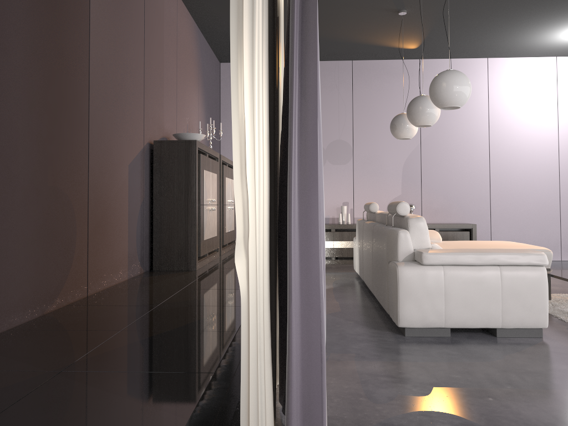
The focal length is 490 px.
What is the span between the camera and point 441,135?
7.29 metres

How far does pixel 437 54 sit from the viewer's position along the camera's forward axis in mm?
7089

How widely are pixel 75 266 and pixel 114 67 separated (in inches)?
54.8

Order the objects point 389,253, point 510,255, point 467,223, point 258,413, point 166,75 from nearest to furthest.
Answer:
point 258,413, point 510,255, point 389,253, point 166,75, point 467,223

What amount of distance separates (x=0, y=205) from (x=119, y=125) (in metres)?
1.44

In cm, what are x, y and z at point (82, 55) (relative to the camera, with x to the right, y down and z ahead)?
(-118, -78, 288)

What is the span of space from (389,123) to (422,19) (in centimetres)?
187

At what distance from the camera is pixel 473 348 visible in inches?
112

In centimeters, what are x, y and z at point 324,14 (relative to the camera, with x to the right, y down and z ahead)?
(46, -198, 560)

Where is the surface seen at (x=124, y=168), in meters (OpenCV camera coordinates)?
(-1.14, -0.15, 3.52)

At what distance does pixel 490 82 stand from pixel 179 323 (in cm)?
654

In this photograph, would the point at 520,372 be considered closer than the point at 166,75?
Yes

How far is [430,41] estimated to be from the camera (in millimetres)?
6556

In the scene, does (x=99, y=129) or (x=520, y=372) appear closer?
(x=520, y=372)

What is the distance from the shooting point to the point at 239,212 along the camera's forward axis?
116 cm

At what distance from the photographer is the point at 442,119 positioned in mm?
7292

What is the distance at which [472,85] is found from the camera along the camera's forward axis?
23.9ft

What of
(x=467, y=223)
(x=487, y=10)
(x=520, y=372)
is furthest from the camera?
(x=467, y=223)

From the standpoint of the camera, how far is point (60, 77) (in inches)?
103

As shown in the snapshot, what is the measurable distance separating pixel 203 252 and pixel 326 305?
1145 millimetres

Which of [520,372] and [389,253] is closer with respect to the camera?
[520,372]

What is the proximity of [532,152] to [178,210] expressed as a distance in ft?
18.3

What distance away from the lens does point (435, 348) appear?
285 centimetres
